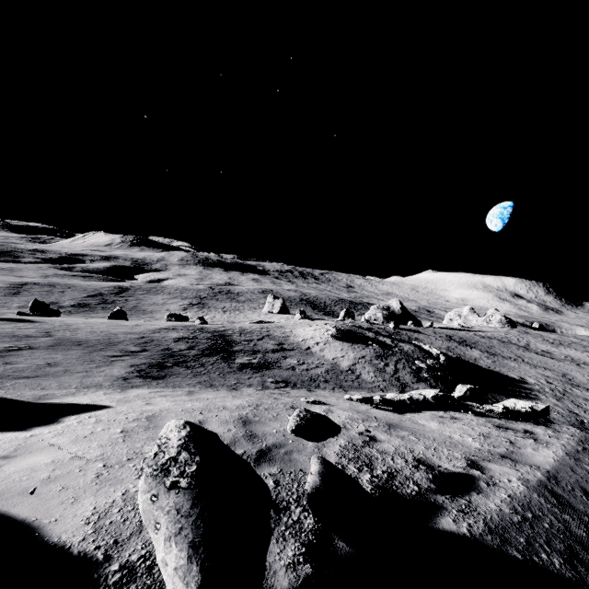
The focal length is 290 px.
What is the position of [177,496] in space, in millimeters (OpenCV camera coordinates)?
(-1137, 1957, 2854)

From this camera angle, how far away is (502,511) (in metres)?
4.33

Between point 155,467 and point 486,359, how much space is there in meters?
47.6

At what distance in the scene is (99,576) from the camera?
8.89 feet

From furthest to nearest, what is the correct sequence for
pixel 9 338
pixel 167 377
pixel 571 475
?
pixel 9 338 → pixel 167 377 → pixel 571 475

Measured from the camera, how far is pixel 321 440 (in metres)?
4.94

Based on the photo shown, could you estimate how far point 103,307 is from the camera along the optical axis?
2189 inches

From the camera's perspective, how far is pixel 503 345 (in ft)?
181

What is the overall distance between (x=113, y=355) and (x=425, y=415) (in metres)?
14.2

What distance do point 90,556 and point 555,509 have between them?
6.50 m

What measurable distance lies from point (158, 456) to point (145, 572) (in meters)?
0.97

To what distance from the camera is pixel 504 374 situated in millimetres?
34500

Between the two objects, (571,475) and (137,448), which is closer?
(137,448)

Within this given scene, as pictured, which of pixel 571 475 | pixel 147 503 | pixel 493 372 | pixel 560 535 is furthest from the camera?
pixel 493 372

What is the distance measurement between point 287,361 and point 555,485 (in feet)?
54.1

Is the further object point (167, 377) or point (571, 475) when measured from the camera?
point (167, 377)

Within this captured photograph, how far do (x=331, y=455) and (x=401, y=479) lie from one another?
138cm

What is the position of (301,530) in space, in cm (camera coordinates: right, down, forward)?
(9, 292, 364)

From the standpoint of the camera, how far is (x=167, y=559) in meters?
2.41

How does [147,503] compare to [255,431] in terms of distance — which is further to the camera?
[255,431]

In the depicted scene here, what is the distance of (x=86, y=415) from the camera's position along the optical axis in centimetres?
636

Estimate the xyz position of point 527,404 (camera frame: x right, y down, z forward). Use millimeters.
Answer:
(7365, 3472, 9297)

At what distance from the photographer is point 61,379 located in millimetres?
10078
